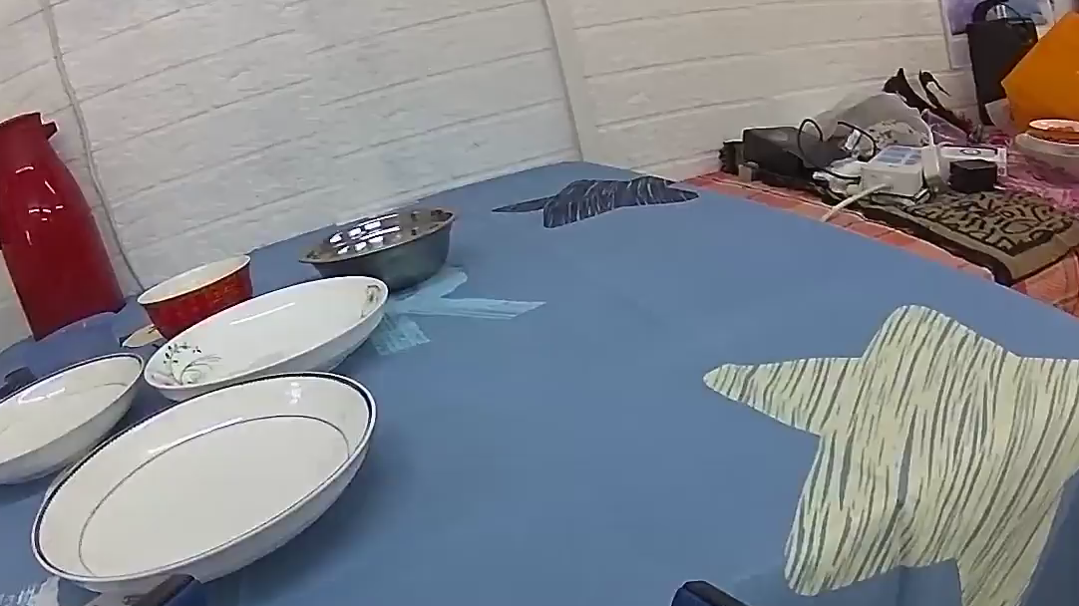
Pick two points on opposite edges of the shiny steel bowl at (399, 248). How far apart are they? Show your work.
Actual span ≈ 11.0 cm
Edges: (318, 271), (449, 237)
Span in pixels = sqrt((449 - 318)^2 + (271 - 237)^2) = 135 px
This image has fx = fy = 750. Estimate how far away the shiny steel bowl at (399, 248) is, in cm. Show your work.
Depth = focal length * actual span / span in pixels = 750 * 11.0 / 135 = 61.1 cm
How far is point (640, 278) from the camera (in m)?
0.501
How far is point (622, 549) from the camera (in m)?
0.255
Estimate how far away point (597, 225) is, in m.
0.653
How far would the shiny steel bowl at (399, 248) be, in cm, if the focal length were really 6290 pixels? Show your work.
Depth = focal length * actual span / span in pixels = 6290 * 11.0 / 135 = 512.5 cm
